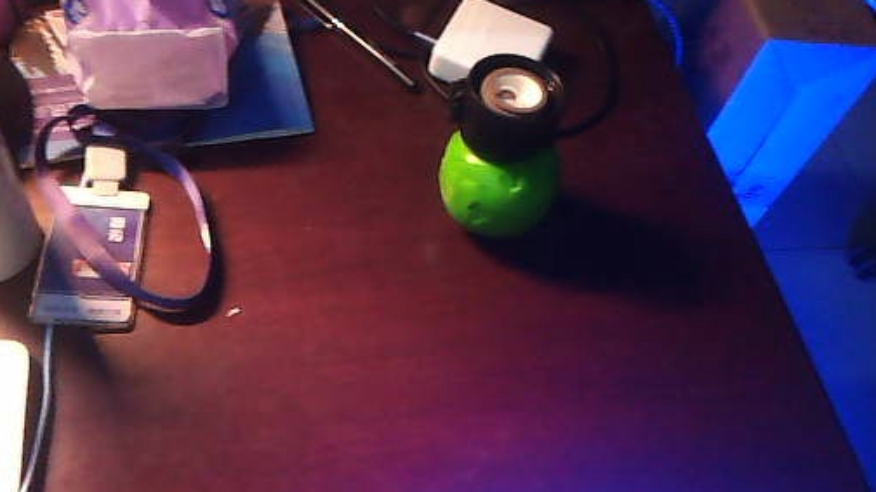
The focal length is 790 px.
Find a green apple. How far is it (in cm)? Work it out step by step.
Position in the image: (499, 183)
Edge pixels: (439, 176), (553, 199)
Size in the image = sqrt((553 - 439)^2 + (199 - 176)^2) = 116 px
Real size: about 7.7 cm
Depth = focal length * real size / size in the image = 790 * 7.7 / 116 = 52.4 cm
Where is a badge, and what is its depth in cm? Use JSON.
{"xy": [94, 252], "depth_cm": 51.1}
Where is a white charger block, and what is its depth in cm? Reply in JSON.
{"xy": [489, 35], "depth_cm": 63.2}
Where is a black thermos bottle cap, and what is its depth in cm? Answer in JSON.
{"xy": [513, 105], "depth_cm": 47.8}
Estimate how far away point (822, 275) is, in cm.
159.2
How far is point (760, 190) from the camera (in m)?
0.82
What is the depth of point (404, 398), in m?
0.49
